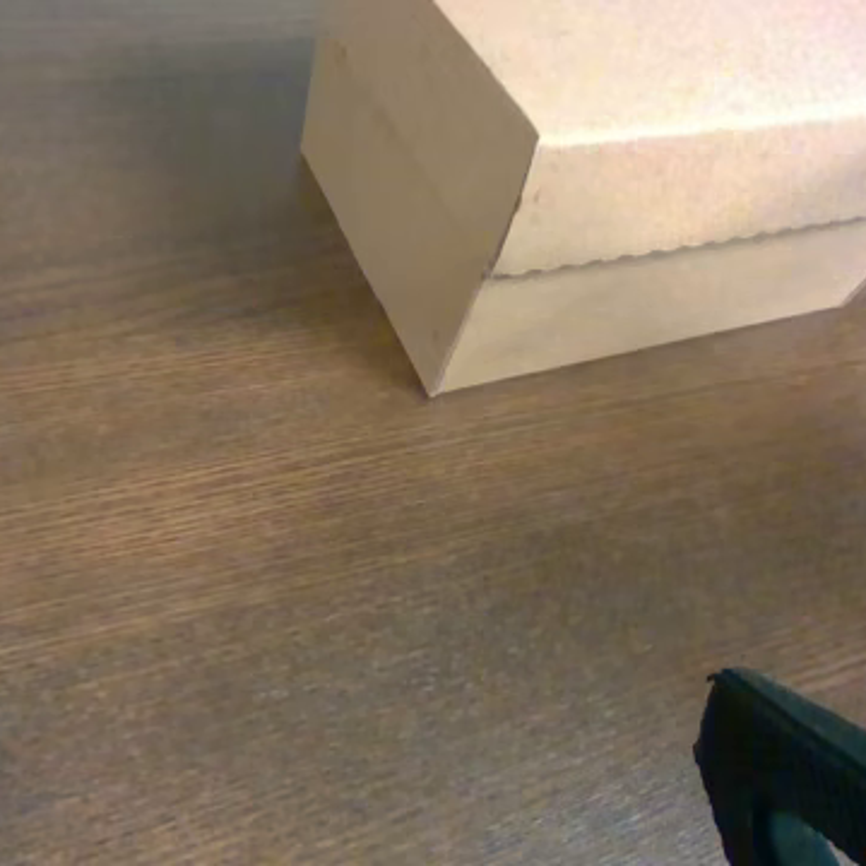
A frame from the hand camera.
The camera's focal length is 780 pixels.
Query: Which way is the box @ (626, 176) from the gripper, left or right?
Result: Right
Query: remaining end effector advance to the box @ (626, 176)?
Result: 13.1 centimetres
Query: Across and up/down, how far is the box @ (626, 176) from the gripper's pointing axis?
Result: 7.4 centimetres to the right, 4.5 centimetres up
